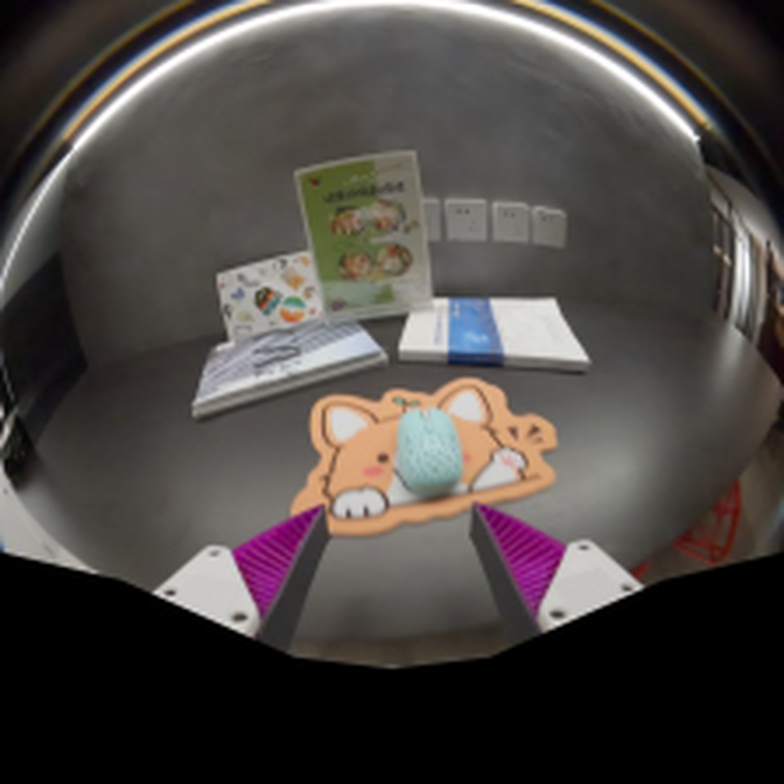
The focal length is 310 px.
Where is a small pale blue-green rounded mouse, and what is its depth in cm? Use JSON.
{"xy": [425, 449], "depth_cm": 26.3}
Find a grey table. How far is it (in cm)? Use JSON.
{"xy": [141, 474], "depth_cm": 28.8}
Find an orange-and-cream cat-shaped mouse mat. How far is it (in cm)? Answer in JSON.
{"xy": [351, 439], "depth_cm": 32.8}
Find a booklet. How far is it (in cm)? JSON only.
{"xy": [281, 365], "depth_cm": 45.8}
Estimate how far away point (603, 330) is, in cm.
52.6
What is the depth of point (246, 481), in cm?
28.7
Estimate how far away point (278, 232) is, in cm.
53.9
